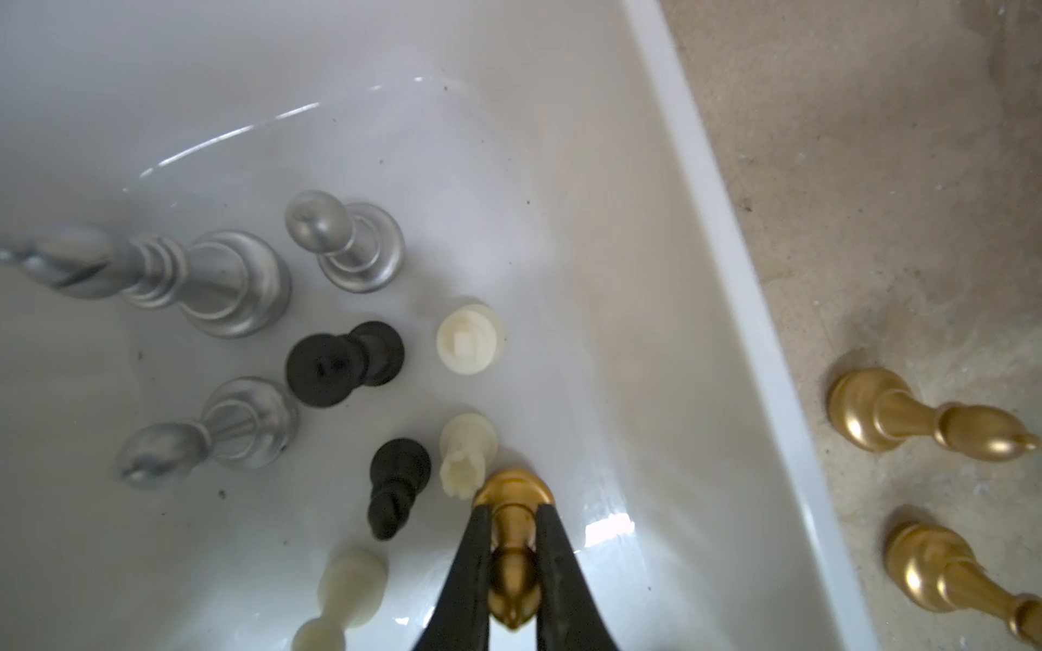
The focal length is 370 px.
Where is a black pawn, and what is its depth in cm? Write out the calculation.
Position in the image: (399, 468)
Edges: (370, 524), (416, 442)
Size in the image = √((416 − 370)² + (524 − 442)²) = 94 px
Real size ≈ 2.6 cm
Depth = focal length × real size ÷ size in the image = 370 × 2.6 ÷ 94 = 10.2 cm
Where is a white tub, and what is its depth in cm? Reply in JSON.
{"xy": [146, 77], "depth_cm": 9.0}
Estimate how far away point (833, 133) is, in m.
0.128
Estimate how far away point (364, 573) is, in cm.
10.8
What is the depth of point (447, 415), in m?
0.116
